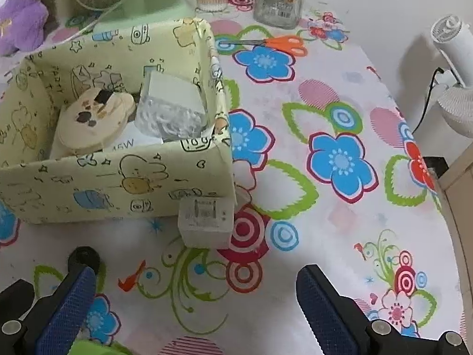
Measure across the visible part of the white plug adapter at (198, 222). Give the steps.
Physical span ≈ 4.0 cm
Opposite edges: (177, 222), (233, 223)
Span in pixels = sqrt((233 - 177)^2 + (223 - 222)^2) = 56 px
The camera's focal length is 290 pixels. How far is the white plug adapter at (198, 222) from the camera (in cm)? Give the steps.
Distance = focal length * physical span / span in pixels = 290 * 4.0 / 56 = 20.7 cm
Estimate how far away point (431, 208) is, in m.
0.236
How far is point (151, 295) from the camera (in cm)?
22.2
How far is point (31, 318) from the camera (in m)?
0.073
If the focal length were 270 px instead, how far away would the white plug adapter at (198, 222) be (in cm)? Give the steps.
Distance = focal length * physical span / span in pixels = 270 * 4.0 / 56 = 19.3 cm
